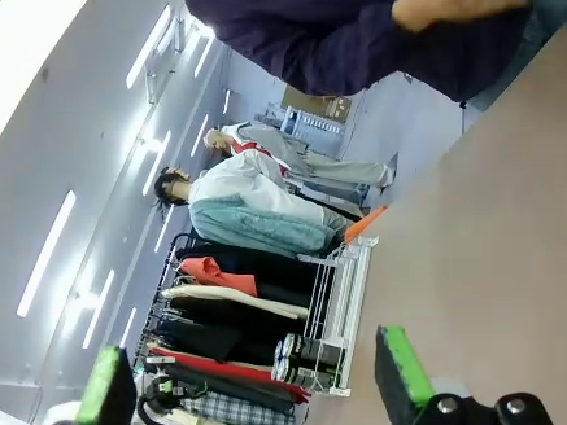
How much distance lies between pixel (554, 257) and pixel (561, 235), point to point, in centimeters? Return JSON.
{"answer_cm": 2.6}
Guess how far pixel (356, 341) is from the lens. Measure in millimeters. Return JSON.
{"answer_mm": 1040}
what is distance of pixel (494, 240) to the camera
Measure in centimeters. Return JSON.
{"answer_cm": 61.0}
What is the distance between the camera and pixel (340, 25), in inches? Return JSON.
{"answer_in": 30.0}
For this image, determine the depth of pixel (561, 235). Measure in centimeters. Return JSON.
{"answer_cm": 46.9}
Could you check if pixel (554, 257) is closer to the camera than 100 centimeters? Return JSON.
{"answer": true}
